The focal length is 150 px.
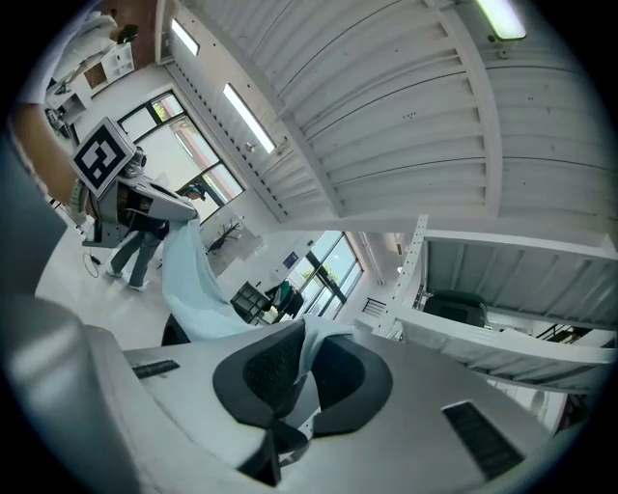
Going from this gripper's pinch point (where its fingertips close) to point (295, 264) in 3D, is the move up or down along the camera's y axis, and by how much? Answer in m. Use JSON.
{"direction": "down", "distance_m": 0.503}

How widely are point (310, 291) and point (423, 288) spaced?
437.5 cm

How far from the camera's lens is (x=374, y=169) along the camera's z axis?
149.6 centimetres

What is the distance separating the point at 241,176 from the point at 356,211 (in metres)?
2.676

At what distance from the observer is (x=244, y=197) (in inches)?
124.03

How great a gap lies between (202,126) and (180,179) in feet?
4.261

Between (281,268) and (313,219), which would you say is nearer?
(313,219)

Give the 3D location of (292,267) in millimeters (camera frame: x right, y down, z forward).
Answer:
(-466, 631, 4071)

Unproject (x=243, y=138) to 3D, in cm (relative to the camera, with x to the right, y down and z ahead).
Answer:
(-127.1, -210.6, 235.1)

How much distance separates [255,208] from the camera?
332.7 centimetres

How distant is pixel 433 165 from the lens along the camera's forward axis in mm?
1038

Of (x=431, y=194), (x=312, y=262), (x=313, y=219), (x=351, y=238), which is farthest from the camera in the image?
(x=351, y=238)

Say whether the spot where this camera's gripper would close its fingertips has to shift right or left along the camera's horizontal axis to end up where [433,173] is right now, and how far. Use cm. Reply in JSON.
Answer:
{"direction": "right", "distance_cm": 123.2}

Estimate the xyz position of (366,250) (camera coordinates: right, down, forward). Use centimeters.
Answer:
(247.7, 21.0, 599.6)

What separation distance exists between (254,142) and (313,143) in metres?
1.338

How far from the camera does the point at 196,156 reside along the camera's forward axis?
254.3cm

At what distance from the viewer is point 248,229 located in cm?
278.3

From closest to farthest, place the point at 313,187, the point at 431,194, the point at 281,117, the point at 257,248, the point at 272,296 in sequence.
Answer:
the point at 431,194, the point at 281,117, the point at 313,187, the point at 257,248, the point at 272,296

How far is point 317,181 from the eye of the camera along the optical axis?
6.337 feet

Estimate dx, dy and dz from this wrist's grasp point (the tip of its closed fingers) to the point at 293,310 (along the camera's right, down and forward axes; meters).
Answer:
(-0.429, 1.771, 3.784)

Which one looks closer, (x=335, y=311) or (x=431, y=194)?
(x=431, y=194)

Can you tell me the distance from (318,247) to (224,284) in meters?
3.142

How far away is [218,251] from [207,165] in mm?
2070

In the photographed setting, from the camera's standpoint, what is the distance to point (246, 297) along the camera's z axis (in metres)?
3.208

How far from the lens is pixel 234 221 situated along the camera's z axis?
251.9cm

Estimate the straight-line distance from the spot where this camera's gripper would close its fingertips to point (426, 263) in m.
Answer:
0.924

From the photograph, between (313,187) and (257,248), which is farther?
(257,248)
